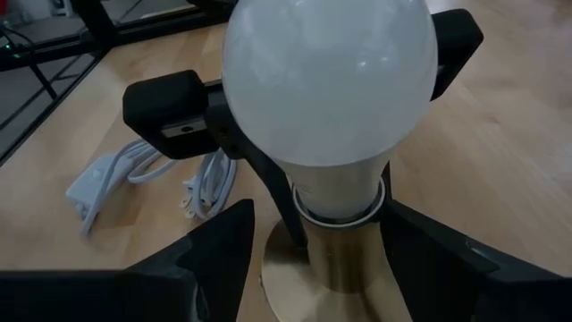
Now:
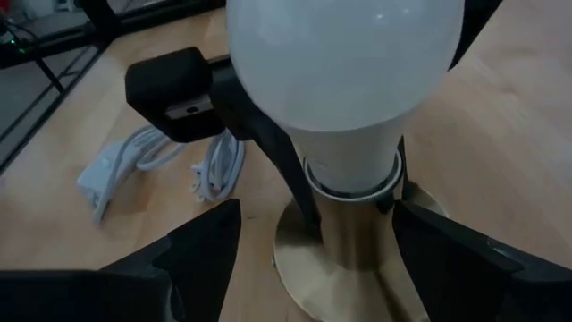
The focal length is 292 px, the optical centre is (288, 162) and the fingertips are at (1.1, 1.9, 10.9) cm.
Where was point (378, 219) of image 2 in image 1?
[363, 243]
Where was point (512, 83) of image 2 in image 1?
[495, 113]
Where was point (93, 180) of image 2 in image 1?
[83, 191]
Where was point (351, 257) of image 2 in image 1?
[337, 278]
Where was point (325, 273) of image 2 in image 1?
[311, 293]
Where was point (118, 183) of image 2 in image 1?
[108, 195]
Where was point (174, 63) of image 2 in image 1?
[172, 86]
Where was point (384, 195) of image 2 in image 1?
[368, 221]
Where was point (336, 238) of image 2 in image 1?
[322, 260]
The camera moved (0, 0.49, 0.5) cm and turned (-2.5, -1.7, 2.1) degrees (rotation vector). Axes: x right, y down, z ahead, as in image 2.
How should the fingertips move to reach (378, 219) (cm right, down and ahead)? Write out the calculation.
Match in image 1: (363, 243)
Lens distortion: small
With the camera's turn undone = (363, 243) rotated by (2.5, 1.7, -2.1) degrees = (374, 227)
Shift in y = 227 - 219 = 8 px, too small to triangulate
Depth by eye ≈ 12.7 cm
Right of the camera = (x - centre x) * depth / focal length = (378 - 288) * 12.7 / 292 = 3.9 cm
Down from the camera = (y - centre y) * depth / focal length = (219 - 162) * 12.7 / 292 = 2.5 cm
From the fingertips = (right, down, depth) - fingertips = (3.9, 2.5, 12.7) - (1.1, 1.9, 10.9) = (2.8, 0.6, 1.8) cm
Between the fingers? maybe
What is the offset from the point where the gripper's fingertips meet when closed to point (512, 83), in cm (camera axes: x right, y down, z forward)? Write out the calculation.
Match in image 1: (495, 113)
Lens distortion: small
With the camera's turn undone = (495, 113) rotated by (2.5, 1.7, -2.1) degrees = (508, 91)
Shift in y = 91 - 83 = 8 px, too small to triangulate
Depth by eye ≈ 23.2 cm
Right of the camera ≈ 18.1 cm
Down from the camera ≈ -6.3 cm
From the fingertips = (right, down, depth) - fingertips = (18.1, -6.3, 23.2) - (1.1, 1.9, 10.9) = (17.0, -8.2, 12.3) cm
Between the fingers? no
